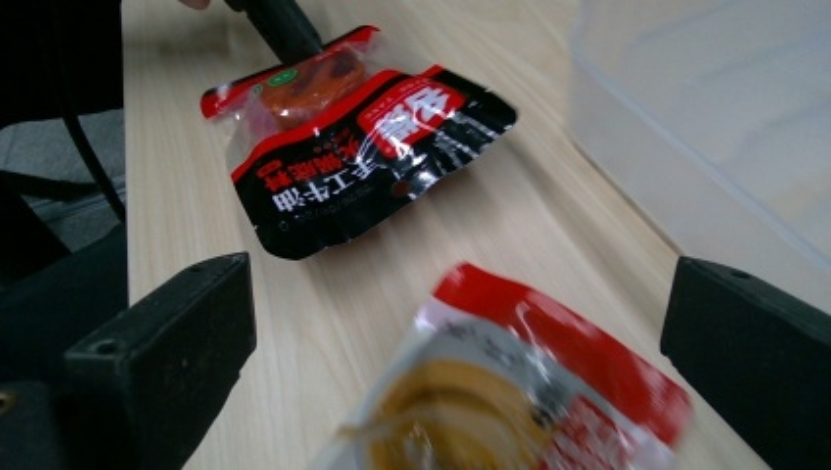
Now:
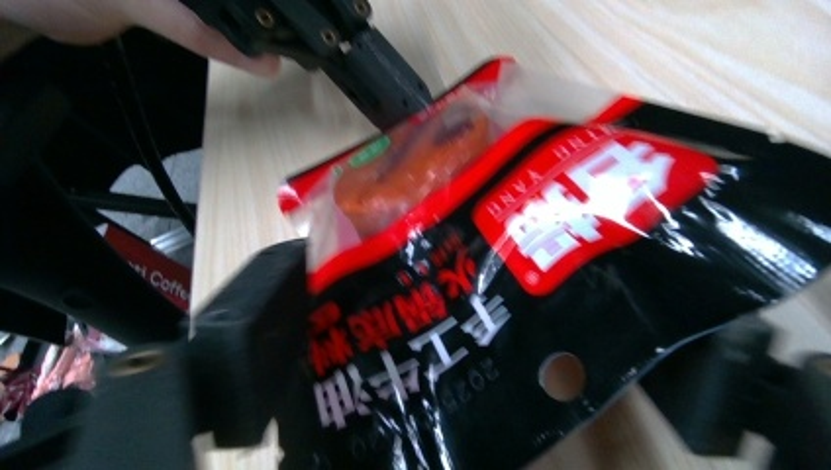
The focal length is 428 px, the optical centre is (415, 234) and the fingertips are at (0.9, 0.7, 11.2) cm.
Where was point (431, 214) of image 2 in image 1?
[333, 117]
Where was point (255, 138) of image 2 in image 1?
[176, 70]
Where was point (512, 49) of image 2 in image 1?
[380, 24]
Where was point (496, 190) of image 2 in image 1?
[370, 106]
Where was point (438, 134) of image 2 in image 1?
[332, 70]
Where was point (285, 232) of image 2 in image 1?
[209, 136]
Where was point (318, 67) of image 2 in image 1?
[243, 11]
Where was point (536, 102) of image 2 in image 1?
[392, 60]
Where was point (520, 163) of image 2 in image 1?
[383, 93]
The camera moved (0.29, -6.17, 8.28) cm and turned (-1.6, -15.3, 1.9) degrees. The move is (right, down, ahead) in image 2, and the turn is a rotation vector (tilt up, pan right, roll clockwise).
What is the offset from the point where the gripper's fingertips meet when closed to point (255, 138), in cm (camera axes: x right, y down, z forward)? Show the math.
Match in image 1: (176, 70)
Lens distortion: small
Corrected for the turn = (176, 70) rotated by (1.6, 15.3, -1.9) degrees = (303, 79)
Shift in y = 79 − 138 = -59 px
Pixels from centre = 79 − 234 = -155 px
Depth = (focal length × move down − pixels from centre × move ahead) / shift = (428 × (-6.17) − (-155) × 8.28) / (-59) = (-2640.76 − (-1283.4)) / (-59) = -1357.36 / (-59) = 23.0 cm
Right of the camera = (x − centre x) × depth / focal length = (255 − 415) × 23.0 / 428 = -8.6 cm
Down from the camera = (y − centre y) × depth / focal length = (138 − 234) × 23.0 / 428 = -5.2 cm
From the fingertips = (right, down, depth) − fingertips = (-8.6, -5.2, 23.0) − (0.9, 0.7, 11.2) = (-9.5, -5.9, 11.8) cm
Between the fingers? no
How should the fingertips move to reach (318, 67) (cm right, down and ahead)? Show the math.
Match in image 1: (243, 11)
Lens distortion: small
Corrected for the turn = (243, 11) rotated by (1.6, 15.3, -1.9) degrees = (357, 15)
Shift in y = 15 − 67 = -52 px
Pixels from centre = 15 − 234 = -219 px
Depth = (focal length × move down − pixels from centre × move ahead) / shift = (428 × (-6.17) − (-219) × 8.28) / (-52) = (-2640.76 − (-1813.32)) / (-52) = -827.44 / (-52) = 15.9 cm
Right of the camera = (x − centre x) × depth / focal length = (318 − 415) × 15.9 / 428 = -3.6 cm
Down from the camera = (y − centre y) × depth / focal length = (67 − 234) × 15.9 / 428 = -6.2 cm
From the fingertips = (right, down, depth) − fingertips = (-3.6, -6.2, 15.9) − (0.9, 0.7, 11.2) = (-4.5, -6.9, 4.7) cm
Between the fingers? no
